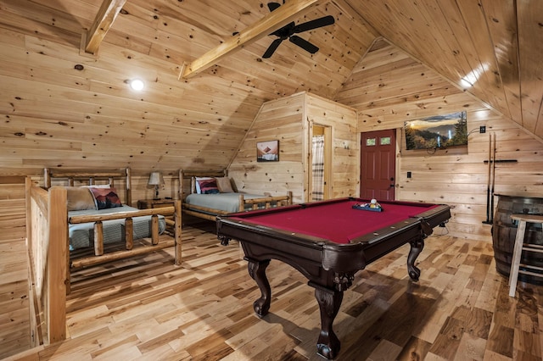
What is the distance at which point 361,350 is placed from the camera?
1.73 meters

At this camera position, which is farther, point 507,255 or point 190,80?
point 190,80

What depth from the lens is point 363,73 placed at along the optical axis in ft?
18.5

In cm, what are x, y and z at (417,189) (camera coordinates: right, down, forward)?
(272, 17, 506)

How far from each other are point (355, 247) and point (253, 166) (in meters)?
4.26

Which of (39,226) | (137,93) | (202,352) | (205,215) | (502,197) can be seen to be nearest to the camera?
(202,352)

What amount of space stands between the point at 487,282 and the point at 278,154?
3319 mm

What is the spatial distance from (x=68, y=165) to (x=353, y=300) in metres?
4.53

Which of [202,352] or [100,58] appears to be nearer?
[202,352]

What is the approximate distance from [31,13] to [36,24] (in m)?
0.11

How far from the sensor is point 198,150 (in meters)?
5.37

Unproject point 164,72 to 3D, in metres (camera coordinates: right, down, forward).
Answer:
(-1.48, -1.49, 3.72)

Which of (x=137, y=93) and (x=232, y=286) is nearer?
(x=232, y=286)

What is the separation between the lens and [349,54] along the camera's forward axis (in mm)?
5340

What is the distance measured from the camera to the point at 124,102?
12.5 feet

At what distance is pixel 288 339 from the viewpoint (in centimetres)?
184

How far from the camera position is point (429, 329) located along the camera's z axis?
197 centimetres

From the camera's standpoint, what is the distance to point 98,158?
4449mm

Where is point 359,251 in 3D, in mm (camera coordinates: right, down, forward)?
(431, 348, 1327)

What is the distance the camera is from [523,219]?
2.54 meters

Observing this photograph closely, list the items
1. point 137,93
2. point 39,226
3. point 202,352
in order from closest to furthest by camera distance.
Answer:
point 202,352 → point 39,226 → point 137,93

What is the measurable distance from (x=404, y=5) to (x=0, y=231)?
5975mm

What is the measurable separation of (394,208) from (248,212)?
5.07 feet
